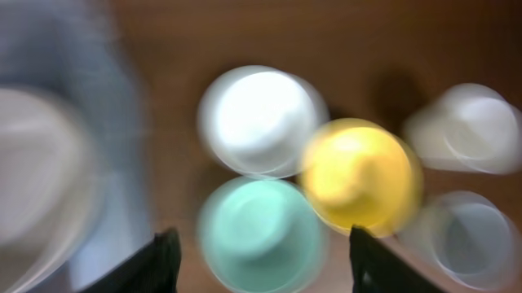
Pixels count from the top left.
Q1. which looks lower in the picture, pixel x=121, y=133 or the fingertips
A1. The fingertips.

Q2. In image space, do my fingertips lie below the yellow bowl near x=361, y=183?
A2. Yes.

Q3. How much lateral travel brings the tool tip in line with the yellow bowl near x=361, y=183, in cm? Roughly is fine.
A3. 13 cm to the right.

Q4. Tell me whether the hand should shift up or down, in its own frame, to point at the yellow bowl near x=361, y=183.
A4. Down.

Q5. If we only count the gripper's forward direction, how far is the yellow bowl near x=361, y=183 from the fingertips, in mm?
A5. Approx. 209 mm.

